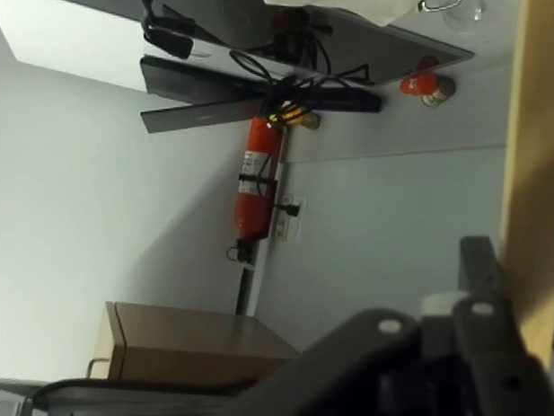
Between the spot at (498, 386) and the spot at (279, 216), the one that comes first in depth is the spot at (498, 386).
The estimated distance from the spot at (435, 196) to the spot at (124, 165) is 102.6cm.
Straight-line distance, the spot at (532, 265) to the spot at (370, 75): 91.6cm.
